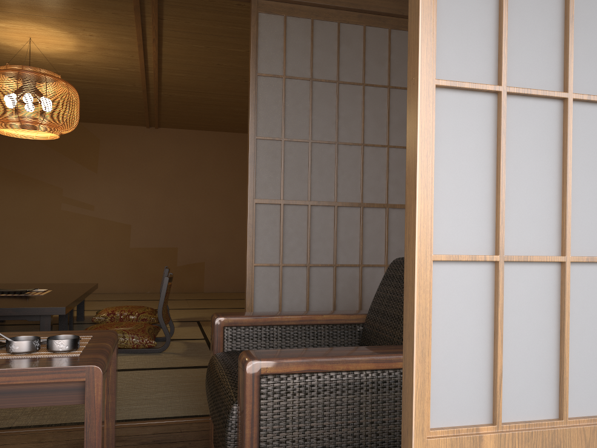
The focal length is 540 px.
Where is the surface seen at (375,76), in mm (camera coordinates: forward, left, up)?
(3815, -542, 1036)

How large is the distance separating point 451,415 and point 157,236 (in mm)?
5827

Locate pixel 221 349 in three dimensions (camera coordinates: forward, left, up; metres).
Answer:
(2.01, 0.29, -0.47)

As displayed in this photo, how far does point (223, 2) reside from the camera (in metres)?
3.85

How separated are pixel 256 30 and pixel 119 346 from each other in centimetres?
240

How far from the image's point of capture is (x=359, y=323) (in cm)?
216

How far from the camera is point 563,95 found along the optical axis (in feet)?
3.10

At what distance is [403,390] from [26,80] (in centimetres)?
462

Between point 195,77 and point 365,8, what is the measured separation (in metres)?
3.36

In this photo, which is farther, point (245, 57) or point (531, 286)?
point (245, 57)

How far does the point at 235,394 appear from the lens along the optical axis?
4.75 feet

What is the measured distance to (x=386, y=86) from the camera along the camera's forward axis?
268cm

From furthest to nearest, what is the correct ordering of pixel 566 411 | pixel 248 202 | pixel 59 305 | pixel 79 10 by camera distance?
pixel 79 10 → pixel 59 305 → pixel 248 202 → pixel 566 411

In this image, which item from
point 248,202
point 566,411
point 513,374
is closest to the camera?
point 566,411

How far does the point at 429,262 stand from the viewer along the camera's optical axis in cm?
86

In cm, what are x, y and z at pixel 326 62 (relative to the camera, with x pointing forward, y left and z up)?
(337, -18, 100)

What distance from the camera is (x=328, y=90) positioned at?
3434 mm

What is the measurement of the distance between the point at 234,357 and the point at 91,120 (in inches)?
269

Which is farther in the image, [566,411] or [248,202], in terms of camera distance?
[248,202]

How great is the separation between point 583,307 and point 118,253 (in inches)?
249

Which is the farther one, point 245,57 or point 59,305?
point 245,57

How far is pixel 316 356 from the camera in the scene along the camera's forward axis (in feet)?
4.40

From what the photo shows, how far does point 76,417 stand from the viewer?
7.89 ft
